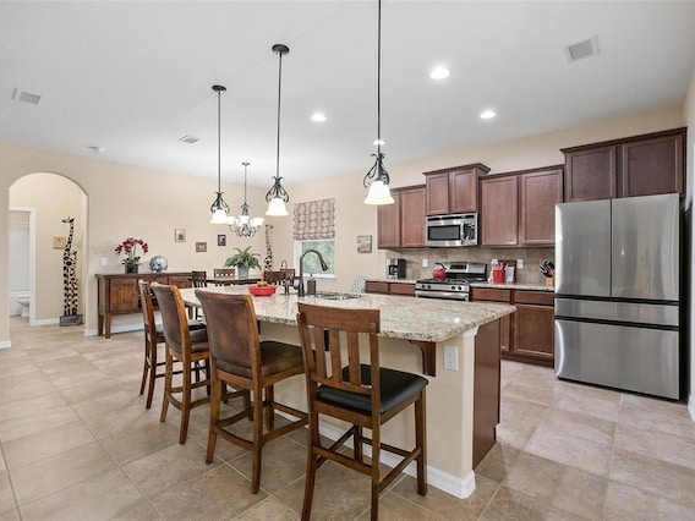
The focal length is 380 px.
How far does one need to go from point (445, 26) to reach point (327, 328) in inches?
84.9

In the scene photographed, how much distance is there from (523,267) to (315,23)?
3.71 m

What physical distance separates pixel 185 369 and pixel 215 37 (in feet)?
7.43

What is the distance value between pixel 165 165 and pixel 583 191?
585 cm

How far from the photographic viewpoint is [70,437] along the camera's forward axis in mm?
2507

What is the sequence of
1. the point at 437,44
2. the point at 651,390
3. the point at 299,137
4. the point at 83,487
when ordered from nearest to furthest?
1. the point at 83,487
2. the point at 437,44
3. the point at 651,390
4. the point at 299,137

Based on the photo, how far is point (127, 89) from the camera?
11.2ft

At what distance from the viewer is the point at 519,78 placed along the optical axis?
319cm

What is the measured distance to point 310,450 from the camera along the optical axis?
1.73 metres

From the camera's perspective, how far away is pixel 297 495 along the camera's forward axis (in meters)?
1.90

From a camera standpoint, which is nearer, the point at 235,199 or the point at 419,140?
the point at 419,140

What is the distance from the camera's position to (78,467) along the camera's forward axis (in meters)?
2.15

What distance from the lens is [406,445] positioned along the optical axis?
212 cm

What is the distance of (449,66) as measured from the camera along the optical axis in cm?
298

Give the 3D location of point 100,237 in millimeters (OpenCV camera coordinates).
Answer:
(-3782, -346, 5752)

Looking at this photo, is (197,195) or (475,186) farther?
(197,195)

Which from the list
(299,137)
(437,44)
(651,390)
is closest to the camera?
(437,44)

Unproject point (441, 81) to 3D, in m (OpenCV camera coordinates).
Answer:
(0.80, -1.53, 3.23)

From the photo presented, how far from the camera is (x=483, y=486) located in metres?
1.99

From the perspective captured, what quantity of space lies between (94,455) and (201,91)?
2.98 m

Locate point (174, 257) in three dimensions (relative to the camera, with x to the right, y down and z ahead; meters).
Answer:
(-3.03, -0.05, 6.57)

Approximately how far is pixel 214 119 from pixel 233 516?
3.74 metres
